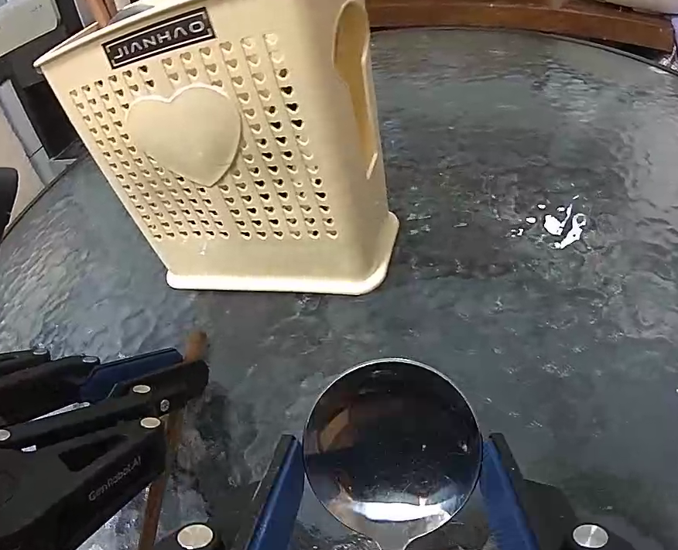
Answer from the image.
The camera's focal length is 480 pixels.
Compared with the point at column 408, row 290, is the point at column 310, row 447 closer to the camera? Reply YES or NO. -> YES.
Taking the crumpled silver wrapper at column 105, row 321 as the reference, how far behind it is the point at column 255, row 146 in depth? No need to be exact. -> I can't spot any crumpled silver wrapper.
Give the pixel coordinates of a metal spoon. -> column 392, row 434
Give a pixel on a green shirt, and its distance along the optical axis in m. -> This photo doesn't show any green shirt.
